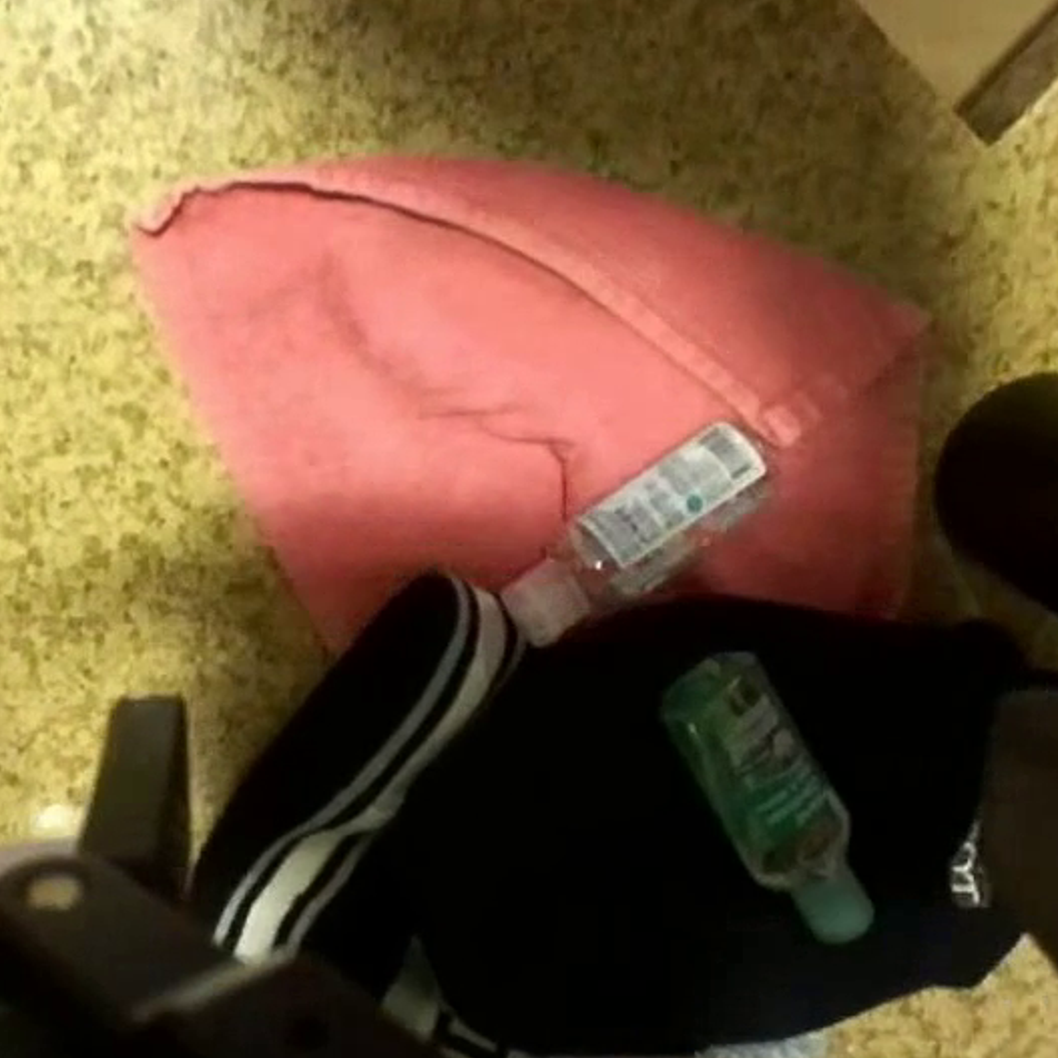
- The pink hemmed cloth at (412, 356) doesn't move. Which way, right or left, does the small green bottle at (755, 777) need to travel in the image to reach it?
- Left
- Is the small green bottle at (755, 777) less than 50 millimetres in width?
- Yes
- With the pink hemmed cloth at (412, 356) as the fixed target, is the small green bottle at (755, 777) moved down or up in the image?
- Up
